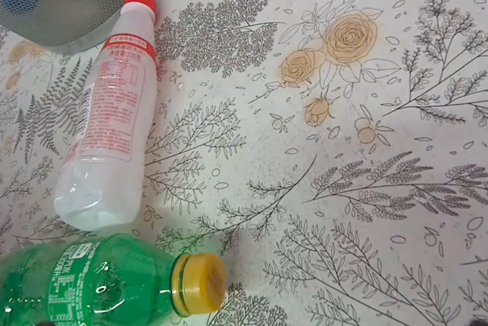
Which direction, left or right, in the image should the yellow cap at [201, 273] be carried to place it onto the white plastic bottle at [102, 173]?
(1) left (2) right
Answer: (1) left
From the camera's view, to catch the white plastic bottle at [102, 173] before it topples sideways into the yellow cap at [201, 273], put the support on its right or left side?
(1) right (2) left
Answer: (1) right
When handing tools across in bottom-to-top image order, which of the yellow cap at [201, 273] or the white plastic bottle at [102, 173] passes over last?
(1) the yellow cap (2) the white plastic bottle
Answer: (2) the white plastic bottle
